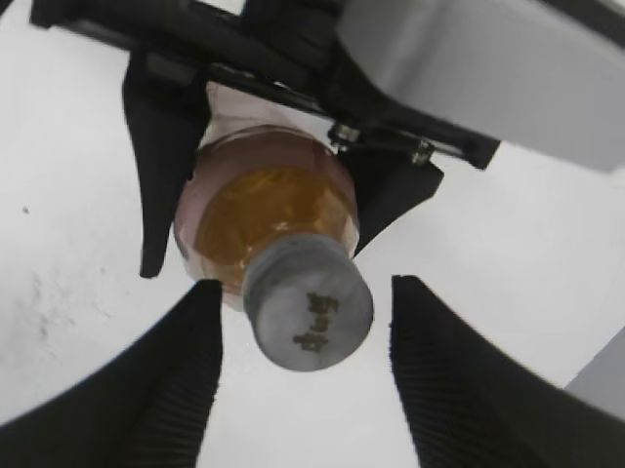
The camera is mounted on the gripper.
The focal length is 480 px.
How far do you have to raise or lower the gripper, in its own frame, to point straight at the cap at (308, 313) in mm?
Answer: 10 millimetres up
